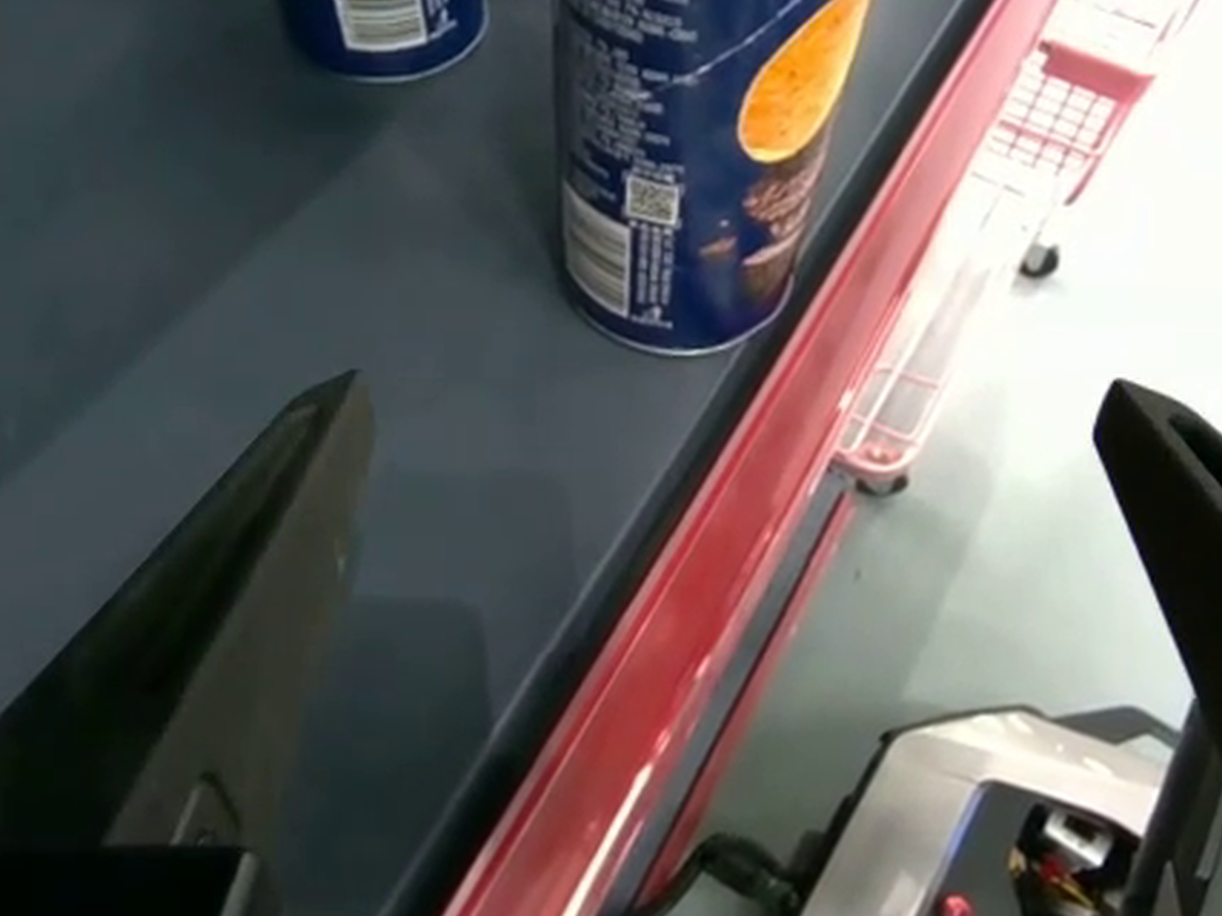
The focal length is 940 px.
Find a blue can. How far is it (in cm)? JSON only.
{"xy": [714, 7], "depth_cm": 17.2}
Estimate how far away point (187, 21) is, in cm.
31.1
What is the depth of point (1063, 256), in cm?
155.9
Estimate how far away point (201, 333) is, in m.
0.251
